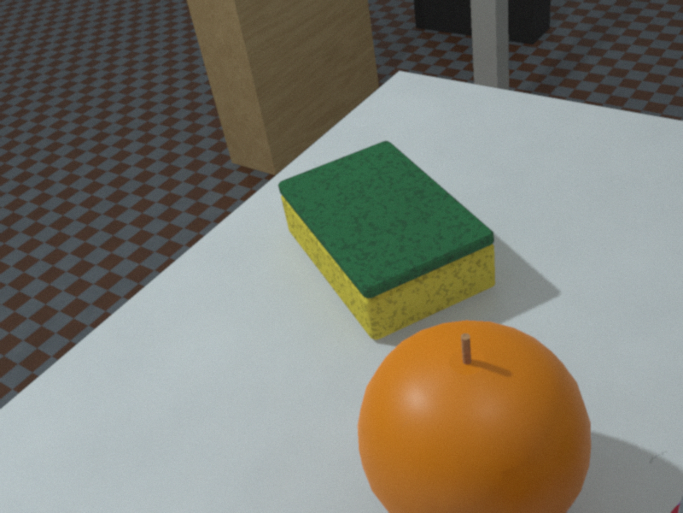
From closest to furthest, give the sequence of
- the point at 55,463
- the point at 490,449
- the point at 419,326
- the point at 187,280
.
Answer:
1. the point at 490,449
2. the point at 55,463
3. the point at 419,326
4. the point at 187,280

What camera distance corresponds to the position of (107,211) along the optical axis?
2093mm

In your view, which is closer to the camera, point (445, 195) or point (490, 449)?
point (490, 449)

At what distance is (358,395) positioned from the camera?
0.305m

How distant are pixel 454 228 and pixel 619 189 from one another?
0.106 m

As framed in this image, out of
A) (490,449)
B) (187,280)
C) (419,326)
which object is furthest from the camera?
(187,280)

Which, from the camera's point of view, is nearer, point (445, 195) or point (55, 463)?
point (55, 463)

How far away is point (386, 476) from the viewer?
22.3 centimetres

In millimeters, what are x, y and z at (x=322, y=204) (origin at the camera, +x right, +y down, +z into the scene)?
(-9, -24, 354)

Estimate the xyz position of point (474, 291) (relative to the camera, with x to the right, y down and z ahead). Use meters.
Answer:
(0.057, 0.015, 0.334)

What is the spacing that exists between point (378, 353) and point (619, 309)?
10.0 centimetres

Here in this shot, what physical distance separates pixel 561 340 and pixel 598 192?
0.337 feet

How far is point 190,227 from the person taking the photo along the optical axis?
1980 millimetres

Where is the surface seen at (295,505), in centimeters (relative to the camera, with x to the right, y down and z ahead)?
(-1.6, 8.7, 27.1)

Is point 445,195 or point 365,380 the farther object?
point 445,195

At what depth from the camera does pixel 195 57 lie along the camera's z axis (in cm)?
278.6

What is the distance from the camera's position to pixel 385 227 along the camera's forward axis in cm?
33.4

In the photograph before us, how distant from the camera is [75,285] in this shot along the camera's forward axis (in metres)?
1.864

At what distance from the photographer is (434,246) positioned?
0.320 metres

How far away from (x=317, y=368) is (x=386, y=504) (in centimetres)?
9.6

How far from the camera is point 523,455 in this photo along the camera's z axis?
20.9cm

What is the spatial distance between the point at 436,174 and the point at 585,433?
0.699ft

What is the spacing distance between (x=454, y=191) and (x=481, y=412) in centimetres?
20.3
